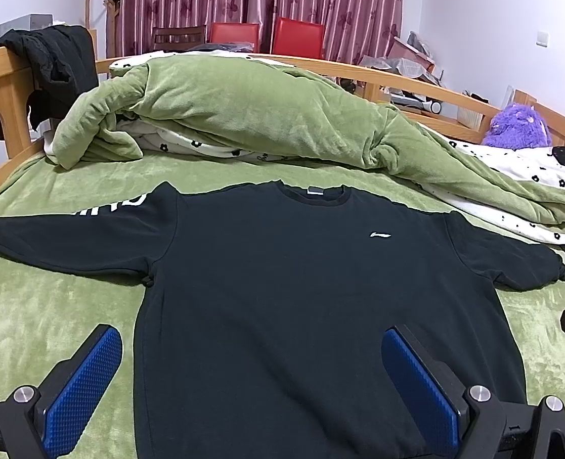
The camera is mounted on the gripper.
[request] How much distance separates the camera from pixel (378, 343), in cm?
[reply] The depth is 37.2 cm.
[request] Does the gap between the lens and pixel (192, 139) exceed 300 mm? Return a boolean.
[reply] True
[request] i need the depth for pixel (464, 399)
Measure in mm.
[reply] Approximately 69 mm.
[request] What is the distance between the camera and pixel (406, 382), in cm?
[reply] It's roughly 9.3 cm from the lens.
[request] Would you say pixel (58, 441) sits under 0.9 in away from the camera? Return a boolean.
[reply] False
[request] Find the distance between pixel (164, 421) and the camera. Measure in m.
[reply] 0.250 m, roughly.
